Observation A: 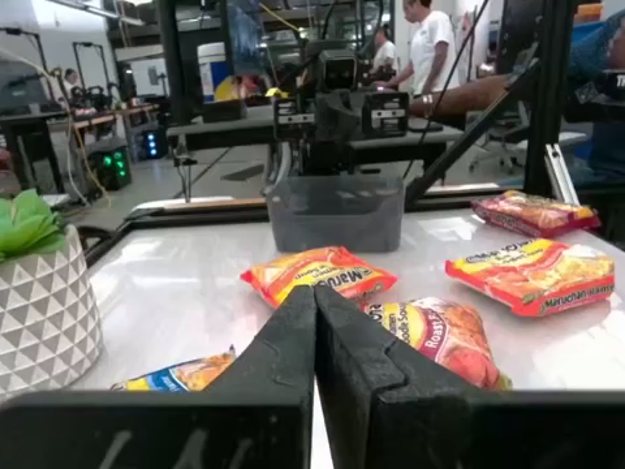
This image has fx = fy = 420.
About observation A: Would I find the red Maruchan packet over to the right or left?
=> right
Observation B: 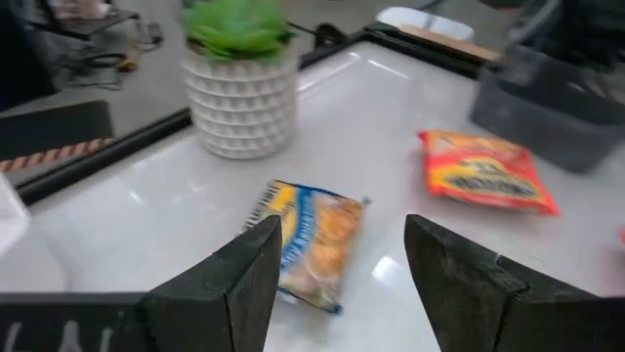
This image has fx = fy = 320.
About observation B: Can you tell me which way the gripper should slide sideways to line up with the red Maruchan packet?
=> right
